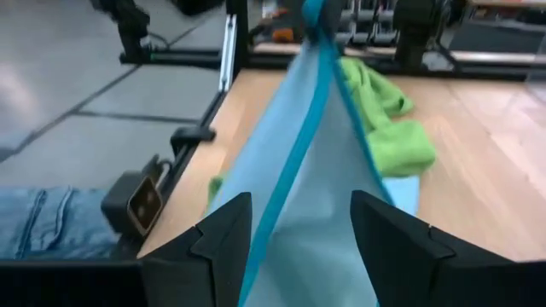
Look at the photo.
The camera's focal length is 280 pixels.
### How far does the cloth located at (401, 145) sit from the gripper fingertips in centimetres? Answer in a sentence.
Distance from the claw tips to the cloth located at (401, 145) is estimated at 26.4 cm.

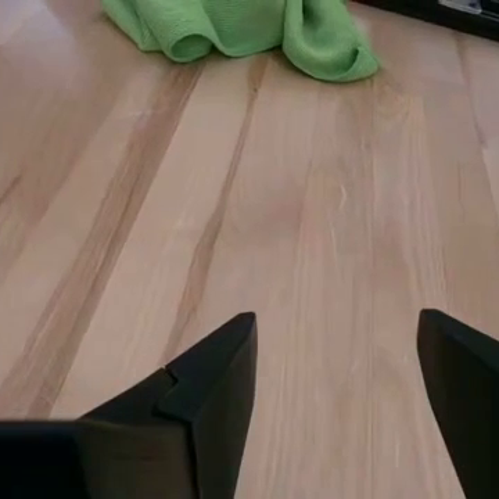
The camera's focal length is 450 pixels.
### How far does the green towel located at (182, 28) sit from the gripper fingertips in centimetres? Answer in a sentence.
Distance from the claw tips to the green towel located at (182, 28) is estimated at 30.1 cm.

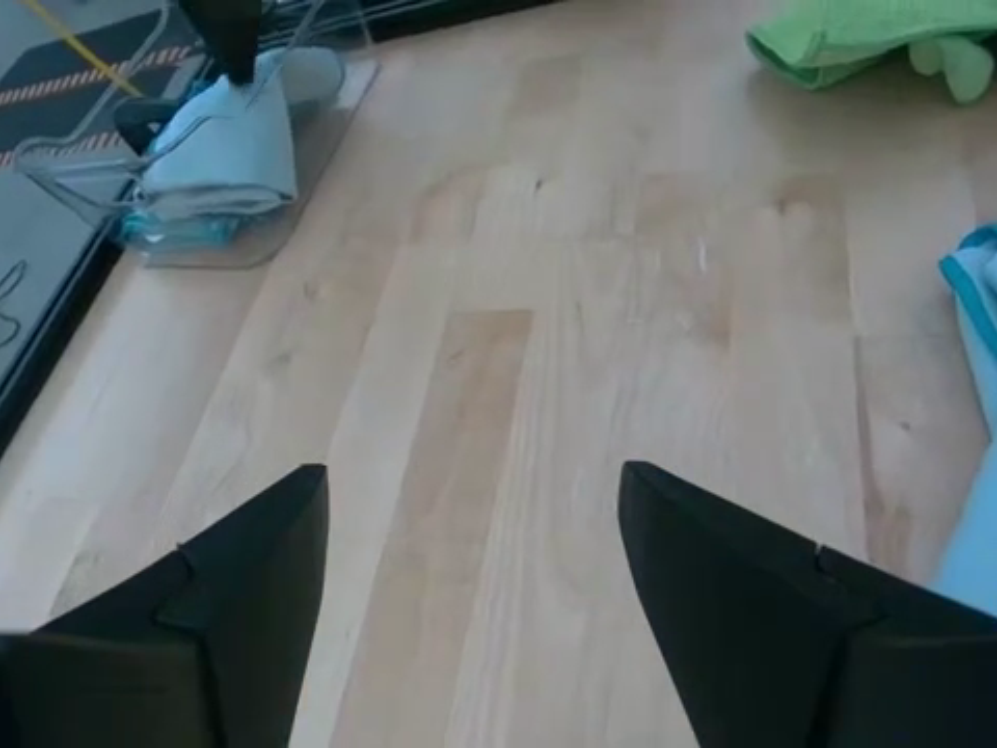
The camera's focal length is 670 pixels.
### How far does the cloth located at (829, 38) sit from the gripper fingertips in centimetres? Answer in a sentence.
Distance from the claw tips to the cloth located at (829, 38) is estimated at 33.8 cm.

